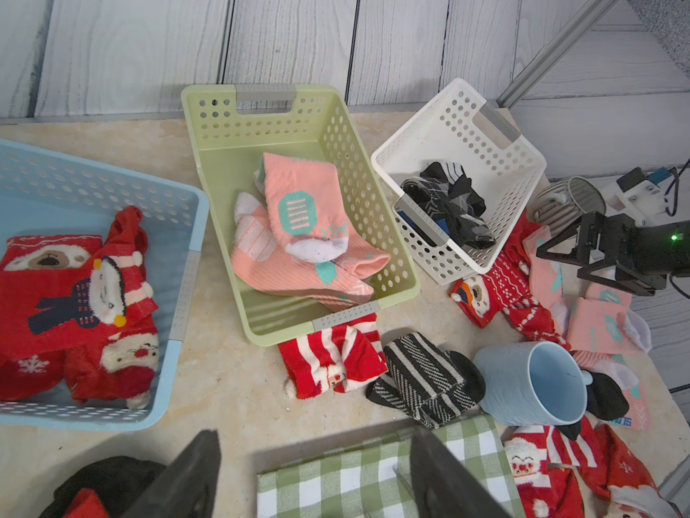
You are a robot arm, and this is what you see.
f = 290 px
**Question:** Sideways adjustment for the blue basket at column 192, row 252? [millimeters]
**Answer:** Left 107 mm

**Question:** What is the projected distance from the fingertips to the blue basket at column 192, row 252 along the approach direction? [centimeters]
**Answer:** About 18.9 cm

